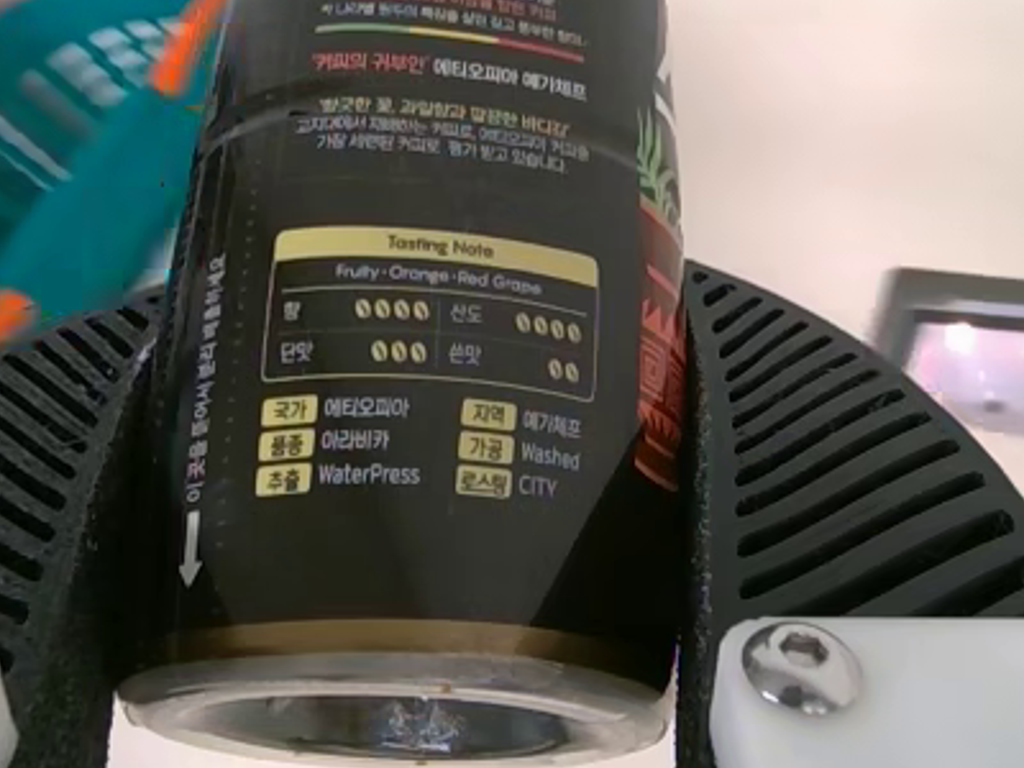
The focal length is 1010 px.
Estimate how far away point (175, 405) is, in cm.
9.6
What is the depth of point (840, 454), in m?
0.088
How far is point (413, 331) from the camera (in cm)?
9.1
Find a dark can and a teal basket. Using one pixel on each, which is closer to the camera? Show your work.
Dark can: at (416, 508), depth ~ 8.6 cm
Teal basket: at (85, 213), depth ~ 48.4 cm
Compare the depths: 8.6 < 48.4
Closer to the camera: dark can
